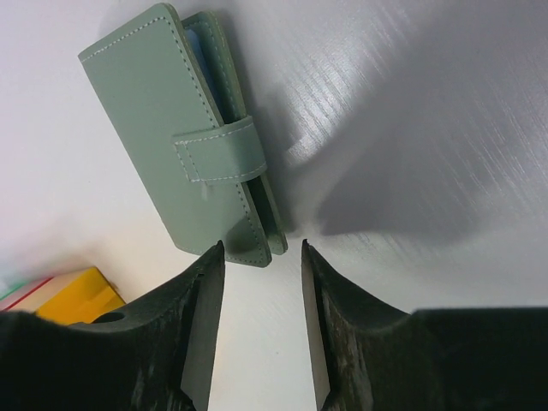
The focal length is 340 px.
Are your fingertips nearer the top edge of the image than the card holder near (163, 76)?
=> no
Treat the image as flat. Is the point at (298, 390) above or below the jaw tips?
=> below
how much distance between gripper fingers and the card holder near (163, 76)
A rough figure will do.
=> 8 cm
